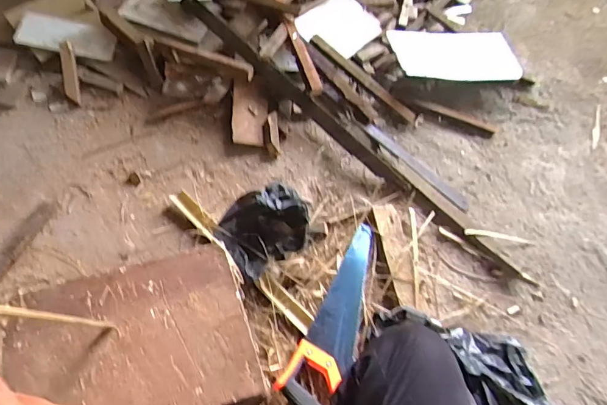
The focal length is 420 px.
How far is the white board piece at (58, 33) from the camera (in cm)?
115.8
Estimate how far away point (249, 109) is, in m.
1.032
